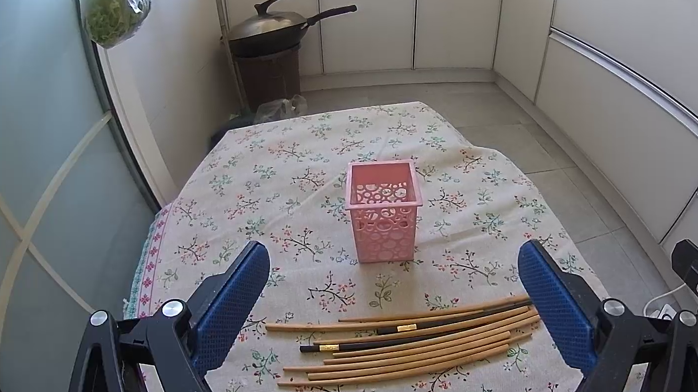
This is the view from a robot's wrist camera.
Sanity check: how long is the pink lattice holder at (383,192) really? [centimeters]
11.7 centimetres
How much is the width of the pink lattice holder at (383,192)? [centimeters]
6.7 centimetres
which is nearer, the pink lattice holder at (383,192) or the floral cloth at (272,181)
the pink lattice holder
How far apart are the floral cloth at (272,181) and the pink lattice holder at (383,192) in real space, point to point? [centimeters]
20.8 centimetres
